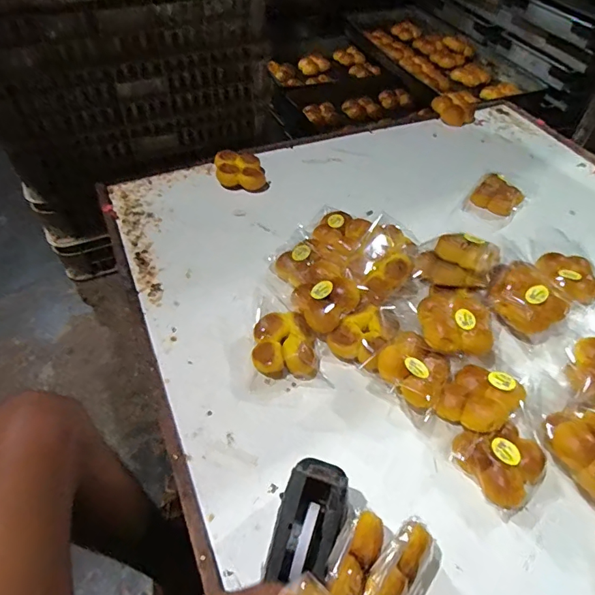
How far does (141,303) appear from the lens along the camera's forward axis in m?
0.804

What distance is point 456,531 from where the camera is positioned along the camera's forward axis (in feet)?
1.947

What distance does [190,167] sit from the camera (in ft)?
3.506

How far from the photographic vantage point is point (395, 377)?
686 mm

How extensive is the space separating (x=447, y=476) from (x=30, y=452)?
518 mm

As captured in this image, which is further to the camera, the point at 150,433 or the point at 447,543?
the point at 150,433

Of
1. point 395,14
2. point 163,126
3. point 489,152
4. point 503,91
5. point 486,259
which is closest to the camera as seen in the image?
point 486,259

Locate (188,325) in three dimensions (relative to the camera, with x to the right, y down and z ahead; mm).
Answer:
(-192, 50, 793)

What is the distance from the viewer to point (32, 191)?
1.013 meters

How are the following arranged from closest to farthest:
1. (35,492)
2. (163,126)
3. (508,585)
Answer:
(35,492), (508,585), (163,126)

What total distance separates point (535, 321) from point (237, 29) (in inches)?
32.54

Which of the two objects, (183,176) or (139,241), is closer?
(139,241)

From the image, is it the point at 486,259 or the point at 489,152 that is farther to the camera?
the point at 489,152

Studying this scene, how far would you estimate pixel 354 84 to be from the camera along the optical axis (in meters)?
1.734

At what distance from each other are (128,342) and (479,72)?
1491 millimetres

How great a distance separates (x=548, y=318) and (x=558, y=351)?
2.39 inches

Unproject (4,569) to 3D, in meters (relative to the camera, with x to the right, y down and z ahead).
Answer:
(-0.258, 0.240, 0.401)

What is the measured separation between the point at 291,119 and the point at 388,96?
389 millimetres

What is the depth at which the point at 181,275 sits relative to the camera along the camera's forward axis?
859 mm

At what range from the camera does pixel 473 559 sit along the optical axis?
1.895 feet

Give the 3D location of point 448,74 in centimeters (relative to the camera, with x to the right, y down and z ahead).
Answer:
(52.3, -77.2, 153.1)

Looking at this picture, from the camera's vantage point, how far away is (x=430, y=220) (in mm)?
1014

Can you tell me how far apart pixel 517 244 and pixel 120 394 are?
89.5cm
